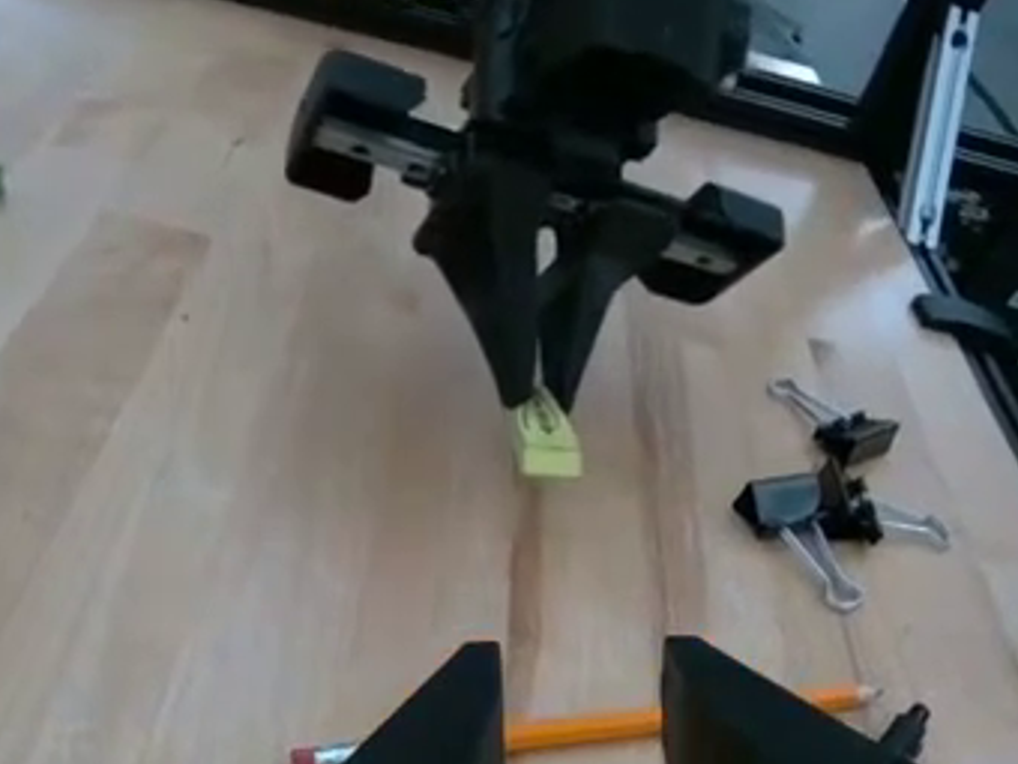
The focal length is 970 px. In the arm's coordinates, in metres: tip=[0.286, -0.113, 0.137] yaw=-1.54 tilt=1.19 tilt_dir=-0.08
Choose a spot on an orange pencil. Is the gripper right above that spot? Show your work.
Orange pencil: pixel (558, 732)
Where the gripper would land: below the picture
Gap right in the picture ≈ 0.049 m
Gap up in the picture ≈ 0.089 m
Picture right, in the arm's axes = (cos(yaw), sin(yaw)) = (cos(-1.54), sin(-1.54)) = (0.031, -1.000)
Picture up, in the arm's axes = (-sin(yaw), cos(yaw)) = (1.000, 0.031)
Move = gap right × picture right + gap up × picture up = 0.049 × (0.031, -1.000) + 0.089 × (1.000, 0.031) = (0.091, -0.046) m
Goal = tip + move = (0.286, -0.113) + (0.091, -0.046) = (0.377, -0.159) m
Length of the move = √(0.091² + (-0.046)²) = 0.102 m
Lined up (within 0.02 m)? 0.102 ≥ 0.02, so no
